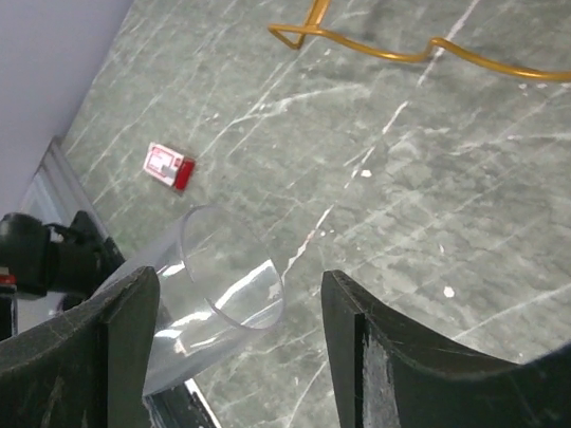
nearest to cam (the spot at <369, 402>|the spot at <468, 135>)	The spot at <369, 402>.
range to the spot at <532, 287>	11.1 inches.
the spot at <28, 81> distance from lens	26.1 inches.
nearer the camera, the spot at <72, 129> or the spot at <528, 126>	The spot at <528, 126>.
